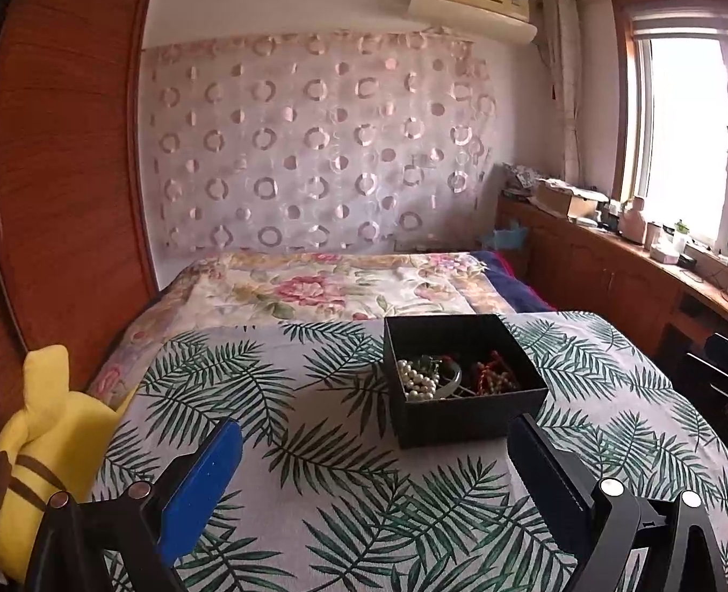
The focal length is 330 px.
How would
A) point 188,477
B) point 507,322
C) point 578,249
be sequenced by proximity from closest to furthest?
point 188,477
point 507,322
point 578,249

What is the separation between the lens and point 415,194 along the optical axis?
2.107 m

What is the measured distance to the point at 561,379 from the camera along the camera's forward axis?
0.326 meters

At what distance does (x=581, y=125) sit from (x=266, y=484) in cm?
247.0

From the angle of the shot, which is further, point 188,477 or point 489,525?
point 489,525

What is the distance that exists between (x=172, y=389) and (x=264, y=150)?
189.2cm

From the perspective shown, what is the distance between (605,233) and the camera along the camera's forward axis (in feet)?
4.465

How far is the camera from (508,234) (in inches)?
72.08

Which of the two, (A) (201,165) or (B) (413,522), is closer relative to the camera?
(B) (413,522)

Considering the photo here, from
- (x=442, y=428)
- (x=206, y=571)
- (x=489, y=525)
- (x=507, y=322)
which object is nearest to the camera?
(x=206, y=571)

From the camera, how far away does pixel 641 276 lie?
3.434ft

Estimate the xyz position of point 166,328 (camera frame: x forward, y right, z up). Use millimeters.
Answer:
(838, -576, -81)

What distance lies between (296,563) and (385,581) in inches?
2.35

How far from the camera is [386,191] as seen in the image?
208.7 cm

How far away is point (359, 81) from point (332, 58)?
238 mm

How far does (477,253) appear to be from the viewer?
157.0 centimetres

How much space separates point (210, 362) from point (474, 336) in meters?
0.304

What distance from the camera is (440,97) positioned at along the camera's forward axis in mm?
1831

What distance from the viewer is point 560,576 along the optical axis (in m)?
0.133

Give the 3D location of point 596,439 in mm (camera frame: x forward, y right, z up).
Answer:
(241, 228, -135)

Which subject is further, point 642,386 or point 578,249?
point 578,249

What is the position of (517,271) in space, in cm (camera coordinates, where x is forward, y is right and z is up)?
(186.0, 92.7, 16.1)

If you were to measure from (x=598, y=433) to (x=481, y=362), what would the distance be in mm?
154
